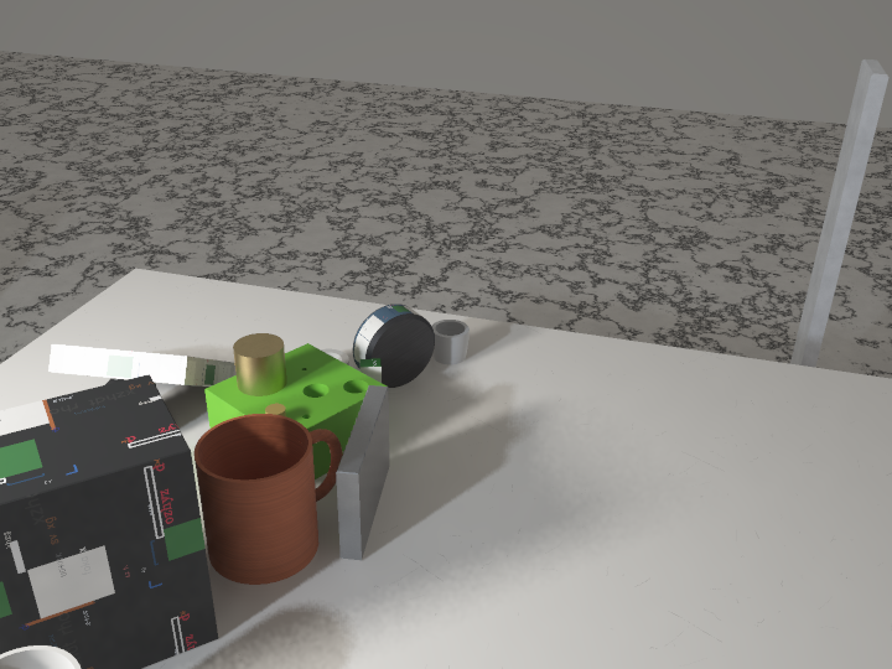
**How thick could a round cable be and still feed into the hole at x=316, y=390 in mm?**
24 millimeters

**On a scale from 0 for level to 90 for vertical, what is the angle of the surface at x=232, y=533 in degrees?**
90 deg

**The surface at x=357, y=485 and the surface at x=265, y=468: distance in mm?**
106 millimeters

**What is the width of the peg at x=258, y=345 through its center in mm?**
46 millimeters

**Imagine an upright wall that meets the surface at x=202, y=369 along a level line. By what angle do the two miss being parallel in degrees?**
0 deg

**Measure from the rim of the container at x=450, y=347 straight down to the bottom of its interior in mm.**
33 millimeters

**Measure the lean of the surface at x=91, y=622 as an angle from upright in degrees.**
0 deg

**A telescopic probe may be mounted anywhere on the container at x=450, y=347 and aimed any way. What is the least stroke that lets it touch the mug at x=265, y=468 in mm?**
252 millimeters

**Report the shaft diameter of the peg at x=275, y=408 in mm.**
17 millimeters

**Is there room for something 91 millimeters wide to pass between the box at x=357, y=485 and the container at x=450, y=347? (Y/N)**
Y

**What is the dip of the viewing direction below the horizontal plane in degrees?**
29 deg

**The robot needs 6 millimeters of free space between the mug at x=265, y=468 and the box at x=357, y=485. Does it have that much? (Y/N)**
Y

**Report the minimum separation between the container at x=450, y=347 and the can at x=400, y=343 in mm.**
15 millimeters

